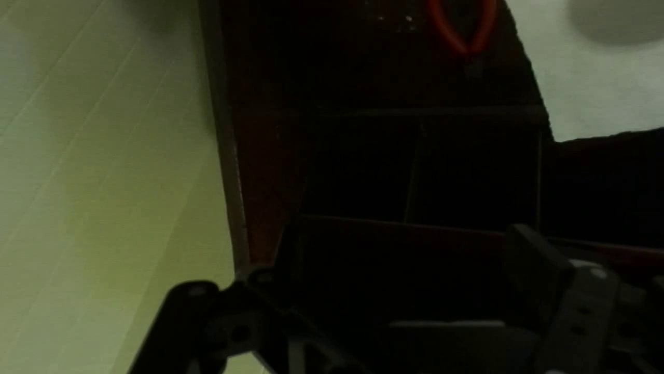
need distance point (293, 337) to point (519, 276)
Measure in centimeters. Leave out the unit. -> 9.8
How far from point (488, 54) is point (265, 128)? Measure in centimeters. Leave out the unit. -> 20.5
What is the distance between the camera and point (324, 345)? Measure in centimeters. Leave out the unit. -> 8.3
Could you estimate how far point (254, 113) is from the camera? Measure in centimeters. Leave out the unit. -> 32.7
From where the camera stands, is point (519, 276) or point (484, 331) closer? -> point (484, 331)
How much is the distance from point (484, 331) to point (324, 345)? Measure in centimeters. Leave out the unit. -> 4.1
